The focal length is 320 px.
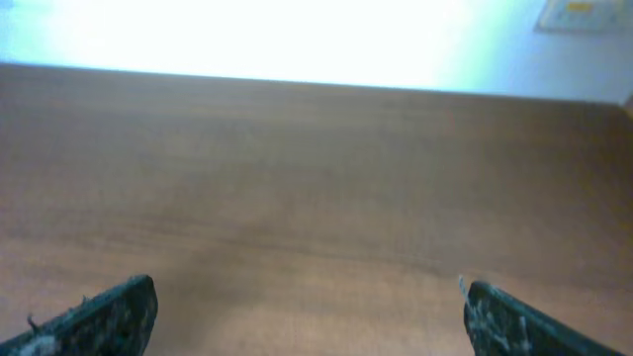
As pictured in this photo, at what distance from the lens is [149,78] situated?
26.67 inches

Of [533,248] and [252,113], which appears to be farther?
[252,113]

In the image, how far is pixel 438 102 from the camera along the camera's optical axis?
0.635 m

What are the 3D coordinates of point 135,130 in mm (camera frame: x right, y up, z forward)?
(-308, 82, 554)

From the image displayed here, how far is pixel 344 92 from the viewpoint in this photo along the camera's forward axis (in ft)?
2.137

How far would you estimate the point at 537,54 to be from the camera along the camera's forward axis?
0.591m

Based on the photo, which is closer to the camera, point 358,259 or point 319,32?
point 358,259

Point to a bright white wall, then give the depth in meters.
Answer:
[298,35], 0.609 meters

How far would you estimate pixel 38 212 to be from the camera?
1.396ft

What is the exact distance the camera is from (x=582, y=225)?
426 millimetres

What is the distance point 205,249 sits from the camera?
39.0 centimetres

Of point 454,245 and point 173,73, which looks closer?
point 454,245

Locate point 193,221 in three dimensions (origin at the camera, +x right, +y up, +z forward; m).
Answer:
(-0.158, -0.058, 0.420)

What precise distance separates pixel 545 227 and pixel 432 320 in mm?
220

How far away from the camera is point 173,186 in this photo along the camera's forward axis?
18.18 inches

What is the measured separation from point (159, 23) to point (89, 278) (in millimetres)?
488

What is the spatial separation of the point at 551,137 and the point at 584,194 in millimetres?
136

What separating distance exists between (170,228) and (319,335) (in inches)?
9.02
